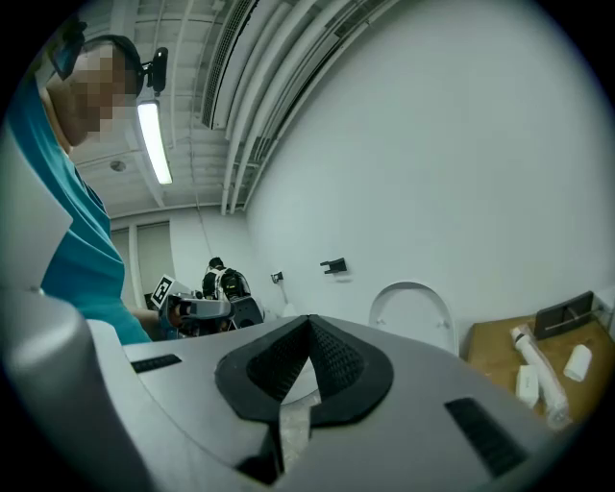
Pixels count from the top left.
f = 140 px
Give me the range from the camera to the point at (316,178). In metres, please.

1.128 m from the camera.

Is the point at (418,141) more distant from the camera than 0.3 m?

Yes

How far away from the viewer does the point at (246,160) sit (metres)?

I'd estimate 1.625 m.

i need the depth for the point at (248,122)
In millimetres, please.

The camera is 1180 mm from the point at (248,122).

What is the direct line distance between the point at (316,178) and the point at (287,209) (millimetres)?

Roughly 534 mm.

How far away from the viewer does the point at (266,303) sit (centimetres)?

I'd estimate 220.7 cm.

